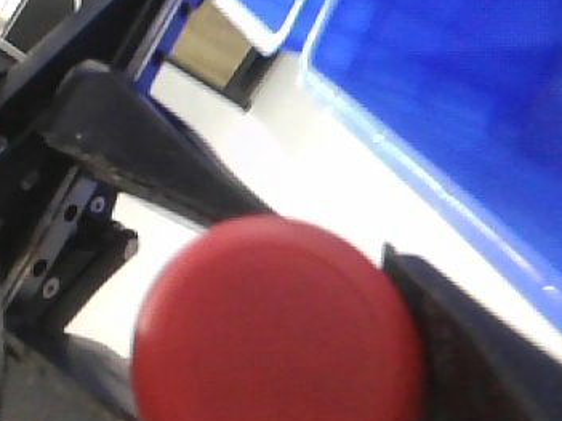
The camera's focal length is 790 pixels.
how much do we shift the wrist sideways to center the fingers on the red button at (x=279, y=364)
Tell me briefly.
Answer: Laterally, the red button at (x=279, y=364) lies away from the gripper tips by 1.1 centimeters right.
